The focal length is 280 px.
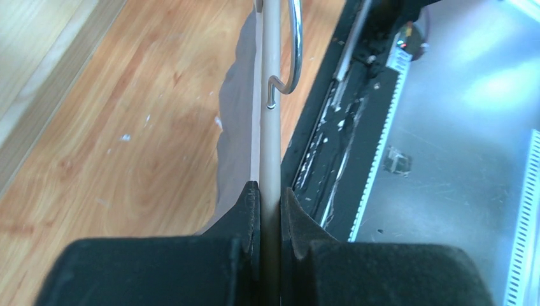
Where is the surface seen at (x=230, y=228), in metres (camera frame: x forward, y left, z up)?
(0.087, 0.014, -0.023)

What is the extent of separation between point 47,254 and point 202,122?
26.2 cm

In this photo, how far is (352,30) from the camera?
1.699ft

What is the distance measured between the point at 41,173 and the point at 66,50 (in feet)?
0.53

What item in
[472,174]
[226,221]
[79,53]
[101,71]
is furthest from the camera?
[472,174]

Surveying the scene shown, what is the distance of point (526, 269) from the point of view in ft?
1.77

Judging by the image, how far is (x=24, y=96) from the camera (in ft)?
1.05

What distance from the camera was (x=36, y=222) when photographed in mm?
347

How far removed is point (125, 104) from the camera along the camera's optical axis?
1.298 feet

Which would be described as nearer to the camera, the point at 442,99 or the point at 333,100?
the point at 333,100

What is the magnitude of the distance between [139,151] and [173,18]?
21.8cm

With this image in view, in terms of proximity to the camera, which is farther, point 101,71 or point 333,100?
point 333,100

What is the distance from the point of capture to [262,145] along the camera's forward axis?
0.13 metres

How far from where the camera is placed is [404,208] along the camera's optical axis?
0.49 m

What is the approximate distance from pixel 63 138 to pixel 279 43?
36.7 cm

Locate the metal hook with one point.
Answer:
(294,54)

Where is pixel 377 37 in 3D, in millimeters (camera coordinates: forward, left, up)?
(519, -195, 225)

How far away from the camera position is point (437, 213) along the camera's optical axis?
50.6cm
